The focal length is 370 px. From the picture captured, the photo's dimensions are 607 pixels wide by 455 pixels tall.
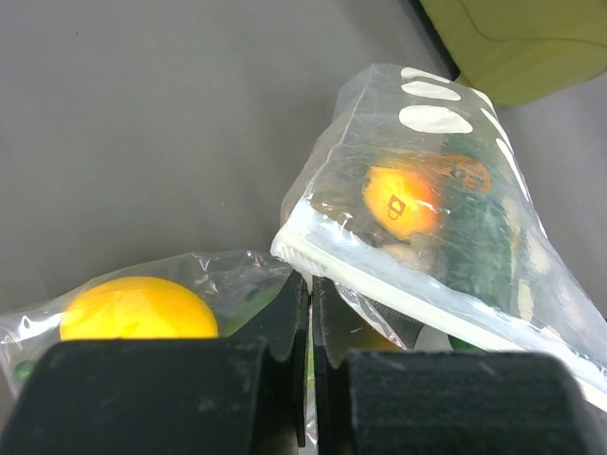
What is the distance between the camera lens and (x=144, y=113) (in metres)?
0.268

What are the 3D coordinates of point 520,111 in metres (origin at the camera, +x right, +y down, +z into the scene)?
(0.235, -0.130, 0.407)

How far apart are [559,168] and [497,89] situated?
0.145m

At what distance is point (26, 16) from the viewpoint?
249 millimetres

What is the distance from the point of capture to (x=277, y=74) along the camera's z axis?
31.0 centimetres

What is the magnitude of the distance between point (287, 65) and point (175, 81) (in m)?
0.094

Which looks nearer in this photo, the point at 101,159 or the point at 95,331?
the point at 95,331

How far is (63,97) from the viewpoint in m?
0.251

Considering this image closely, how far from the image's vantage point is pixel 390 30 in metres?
0.358

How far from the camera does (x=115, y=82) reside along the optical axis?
264mm

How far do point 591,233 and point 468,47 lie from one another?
0.265 m

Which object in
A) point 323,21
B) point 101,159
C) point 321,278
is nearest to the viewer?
point 321,278

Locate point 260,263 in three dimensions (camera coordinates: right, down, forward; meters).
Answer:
(-0.036, 0.027, 0.279)

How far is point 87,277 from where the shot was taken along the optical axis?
24.3 centimetres

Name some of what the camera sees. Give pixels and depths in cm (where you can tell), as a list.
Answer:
- round yellow fruit (124, 307): 19.6 cm
- yellow-orange mango (398, 199)

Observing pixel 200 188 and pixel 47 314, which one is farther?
pixel 200 188

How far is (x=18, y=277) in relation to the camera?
9.03 inches

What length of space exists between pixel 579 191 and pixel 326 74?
32.7 cm
